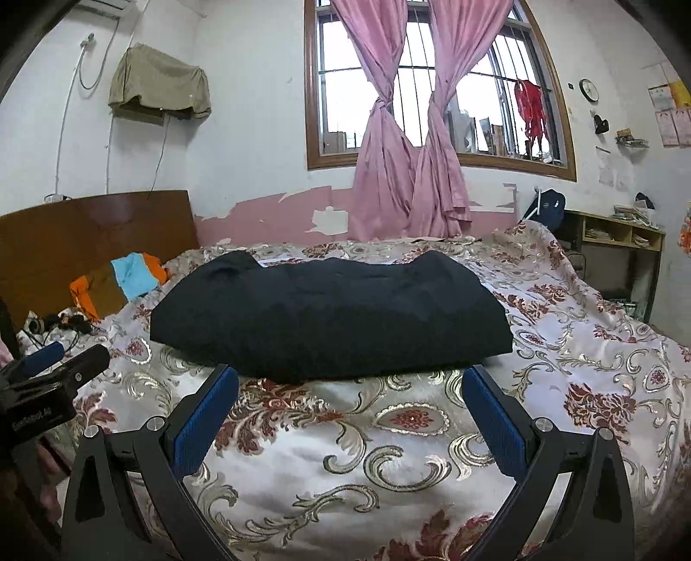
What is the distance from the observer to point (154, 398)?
310mm

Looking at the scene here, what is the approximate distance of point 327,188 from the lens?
4.838ft

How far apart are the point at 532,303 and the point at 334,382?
565 mm

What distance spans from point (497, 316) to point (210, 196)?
184.4 centimetres

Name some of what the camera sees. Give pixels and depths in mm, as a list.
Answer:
- black garment (328,311): 324 mm

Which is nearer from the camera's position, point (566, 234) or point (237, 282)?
point (237, 282)

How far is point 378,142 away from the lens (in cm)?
130.7

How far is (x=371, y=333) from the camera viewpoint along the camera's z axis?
309 mm

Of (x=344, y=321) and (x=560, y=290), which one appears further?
(x=560, y=290)

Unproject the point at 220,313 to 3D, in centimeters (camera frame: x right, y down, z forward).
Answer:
(-17.9, 3.1, 34.7)

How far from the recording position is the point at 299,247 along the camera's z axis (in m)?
1.28

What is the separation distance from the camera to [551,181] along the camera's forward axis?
1.21 m

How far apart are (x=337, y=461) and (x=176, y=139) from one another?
2.06m

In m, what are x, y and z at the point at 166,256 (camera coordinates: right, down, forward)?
(-1.074, -0.211, 1.307)

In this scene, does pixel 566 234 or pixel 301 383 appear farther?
pixel 566 234

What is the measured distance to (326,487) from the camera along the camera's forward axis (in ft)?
0.64

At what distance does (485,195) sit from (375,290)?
1.37 m

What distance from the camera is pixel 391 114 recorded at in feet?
4.30
